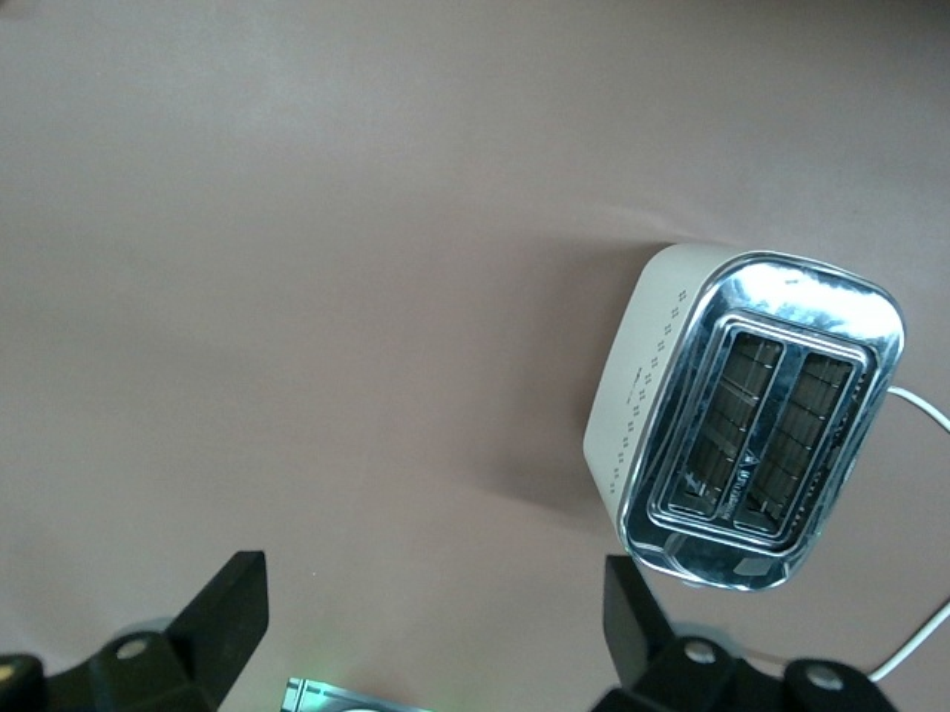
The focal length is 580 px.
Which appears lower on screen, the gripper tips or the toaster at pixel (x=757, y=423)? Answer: The gripper tips
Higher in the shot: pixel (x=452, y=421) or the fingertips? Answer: Pixel (x=452, y=421)
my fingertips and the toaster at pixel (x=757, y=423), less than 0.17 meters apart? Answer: No
